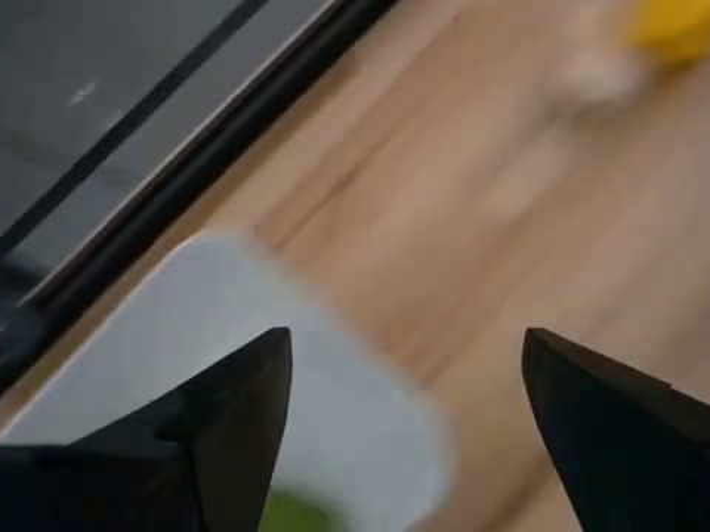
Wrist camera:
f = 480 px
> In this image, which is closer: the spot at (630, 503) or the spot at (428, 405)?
The spot at (630, 503).
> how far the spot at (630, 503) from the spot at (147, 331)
7.3 in.
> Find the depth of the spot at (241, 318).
9.1 in.
